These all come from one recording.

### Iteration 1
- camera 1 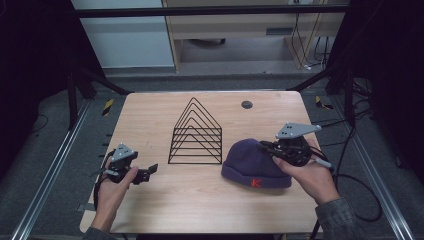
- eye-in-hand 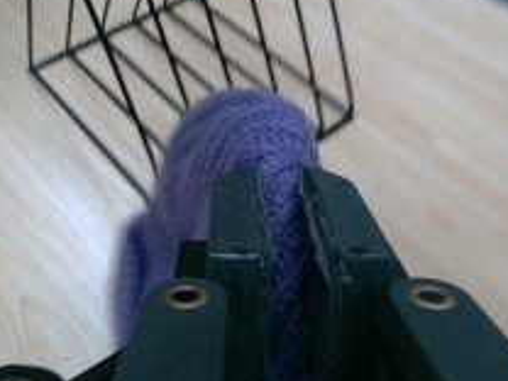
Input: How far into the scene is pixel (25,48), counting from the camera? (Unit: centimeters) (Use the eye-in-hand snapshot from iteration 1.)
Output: 41.3 cm
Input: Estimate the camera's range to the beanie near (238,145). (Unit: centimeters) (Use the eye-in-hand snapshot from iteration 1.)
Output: 11.8 cm

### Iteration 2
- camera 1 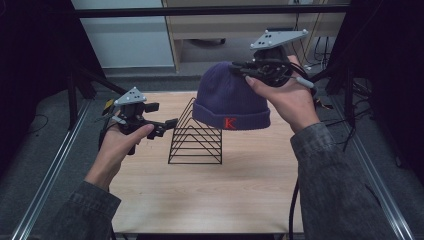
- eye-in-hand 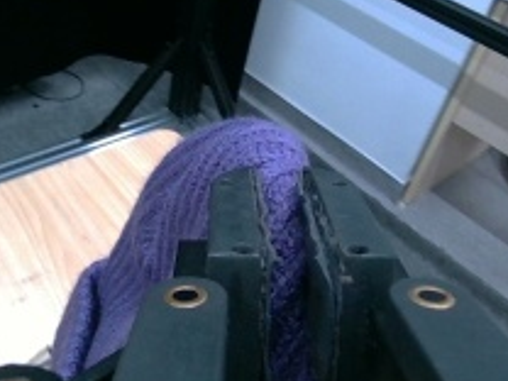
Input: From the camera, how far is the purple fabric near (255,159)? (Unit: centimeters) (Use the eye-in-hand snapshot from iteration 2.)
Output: 12.2 cm
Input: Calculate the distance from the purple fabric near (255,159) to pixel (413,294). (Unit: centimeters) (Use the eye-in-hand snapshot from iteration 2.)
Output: 5.8 cm

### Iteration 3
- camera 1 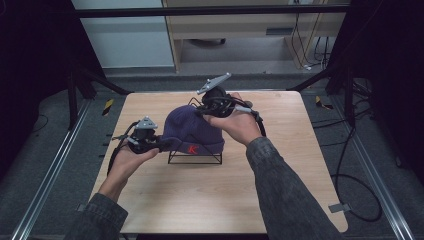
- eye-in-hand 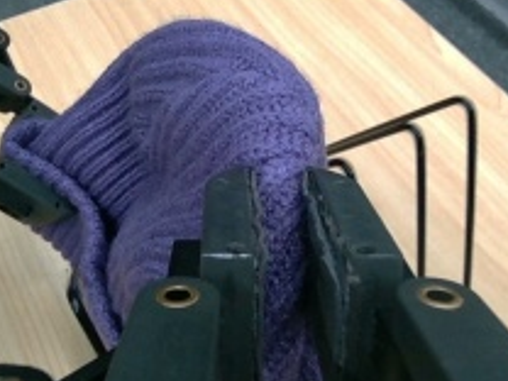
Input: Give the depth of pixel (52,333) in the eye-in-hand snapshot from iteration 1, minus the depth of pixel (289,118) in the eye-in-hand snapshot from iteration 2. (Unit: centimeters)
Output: -158.3 cm
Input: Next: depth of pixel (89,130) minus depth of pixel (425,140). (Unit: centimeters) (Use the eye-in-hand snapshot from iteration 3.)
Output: -20.7 cm
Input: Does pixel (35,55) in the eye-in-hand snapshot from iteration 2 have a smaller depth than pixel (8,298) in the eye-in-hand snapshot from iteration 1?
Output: nope
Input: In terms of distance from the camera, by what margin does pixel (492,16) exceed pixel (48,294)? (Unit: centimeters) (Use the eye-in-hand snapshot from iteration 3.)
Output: 107.4 cm
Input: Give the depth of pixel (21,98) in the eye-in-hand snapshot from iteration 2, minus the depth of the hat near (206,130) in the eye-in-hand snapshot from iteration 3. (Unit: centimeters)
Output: 165.8 cm
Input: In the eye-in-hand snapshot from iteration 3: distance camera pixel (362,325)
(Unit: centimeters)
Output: 7.9 cm
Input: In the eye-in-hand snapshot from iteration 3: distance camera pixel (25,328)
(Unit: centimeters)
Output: 31.2 cm
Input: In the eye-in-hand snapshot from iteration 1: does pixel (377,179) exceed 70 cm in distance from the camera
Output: nope
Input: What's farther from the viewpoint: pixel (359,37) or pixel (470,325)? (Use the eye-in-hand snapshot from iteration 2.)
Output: pixel (359,37)
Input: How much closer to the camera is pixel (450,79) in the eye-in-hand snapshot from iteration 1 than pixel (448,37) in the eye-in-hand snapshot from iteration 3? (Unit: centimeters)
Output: 92.8 cm
